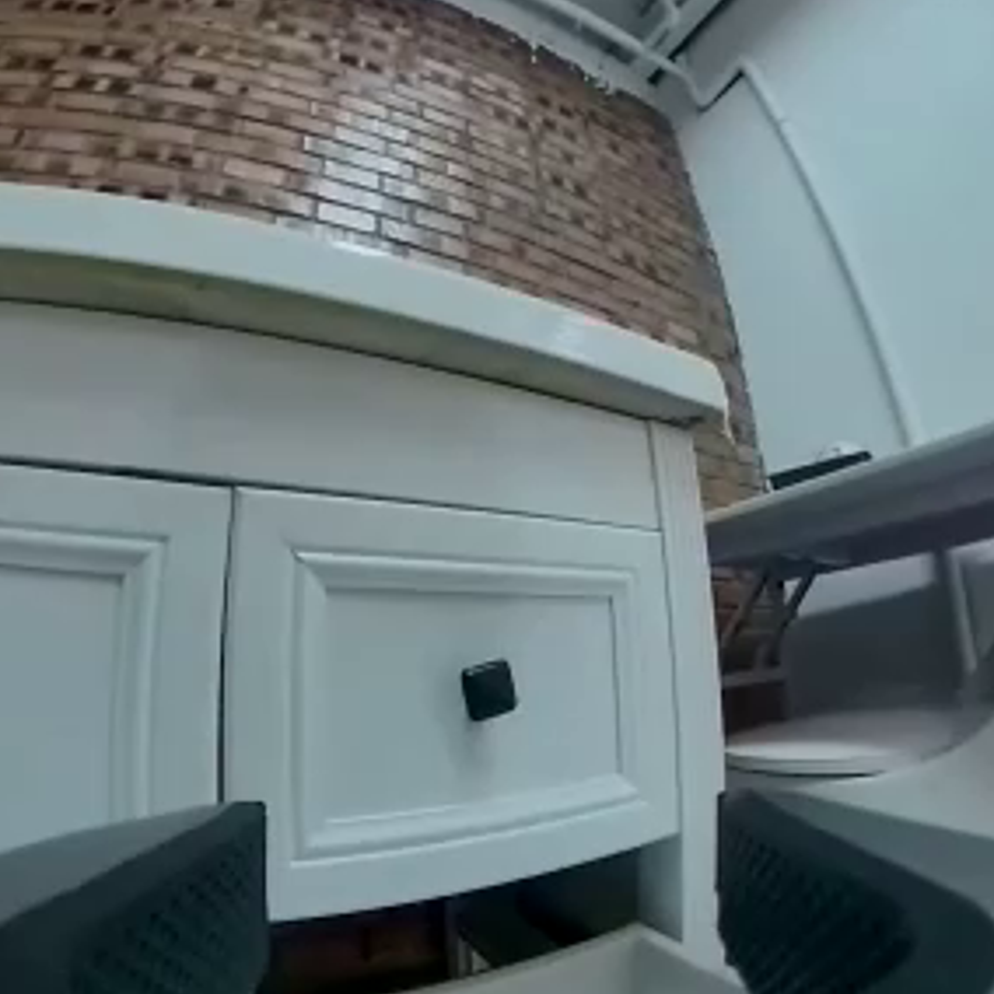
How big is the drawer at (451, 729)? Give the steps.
Actual size ≈ 21.6 cm
Edges: (451, 509), (451, 890)
Size in pixels = 890 - 509 = 381 px
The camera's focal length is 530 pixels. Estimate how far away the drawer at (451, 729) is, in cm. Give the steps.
Distance = focal length * actual size / size in pixels = 530 * 21.6 / 381 = 30.0 cm
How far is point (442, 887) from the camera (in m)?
0.251
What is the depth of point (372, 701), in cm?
26.9
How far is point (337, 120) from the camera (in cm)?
91.0
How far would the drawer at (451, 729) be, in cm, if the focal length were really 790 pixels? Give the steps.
Distance = focal length * actual size / size in pixels = 790 * 21.6 / 381 = 44.8 cm
